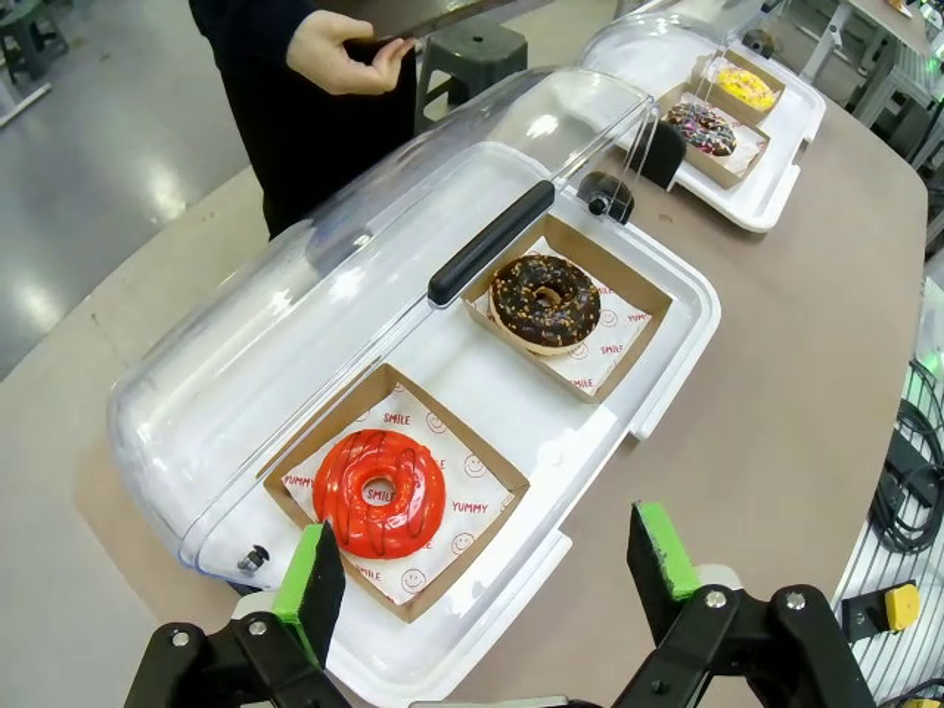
16 cm: is the red-glazed donut at 394,530 wider than that? (yes/no)
Answer: no
Estimate the chocolate donut at 542,298's real width, not how big it looks in the image. Report lengths in cm. Answer in a sentence.
Answer: The real width of the chocolate donut at 542,298 is roughly 8.9 cm.
Determine whether the red-glazed donut at 394,530 or the cardboard box at 565,239 is closer to the camera. Answer in a sentence.
Answer: Checking the red-glazed donut at 394,530 against the cardboard box at 565,239, the one with less depth is the red-glazed donut.
Work out which of the chocolate donut at 542,298 and the white tray at 657,62 is closer to the camera. Answer in a sentence.
Answer: Of the chocolate donut at 542,298 and the white tray at 657,62, the lower depth value goes to the chocolate donut.
